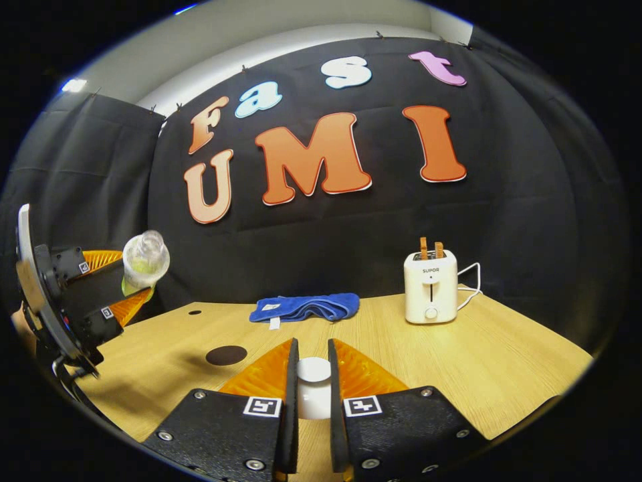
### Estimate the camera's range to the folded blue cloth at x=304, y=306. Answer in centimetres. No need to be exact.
57

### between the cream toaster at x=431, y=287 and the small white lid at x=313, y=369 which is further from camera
cream toaster

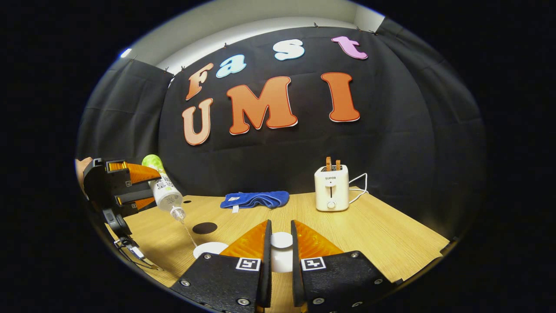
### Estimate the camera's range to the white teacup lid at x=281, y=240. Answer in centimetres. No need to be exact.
11

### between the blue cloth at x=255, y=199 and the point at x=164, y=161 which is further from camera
point at x=164, y=161

